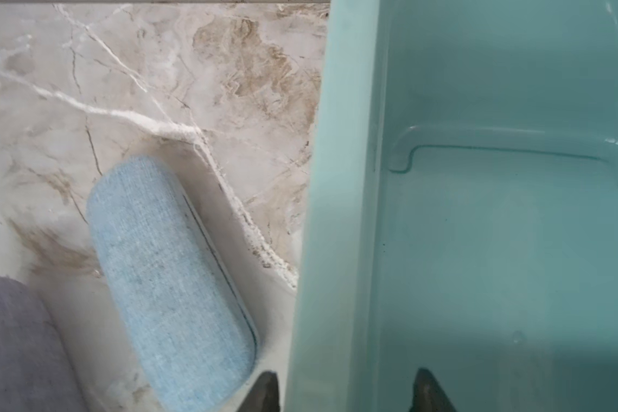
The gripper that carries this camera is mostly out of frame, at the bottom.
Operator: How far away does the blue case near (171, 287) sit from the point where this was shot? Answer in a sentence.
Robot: Along the camera's viewing axis, the blue case near (171, 287) is 0.213 meters out.
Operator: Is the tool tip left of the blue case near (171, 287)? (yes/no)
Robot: No.
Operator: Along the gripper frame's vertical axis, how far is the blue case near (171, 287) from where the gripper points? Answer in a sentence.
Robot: The up/down move of the end effector in its own frame that lines it up with the blue case near (171, 287) is 0.058 meters down.
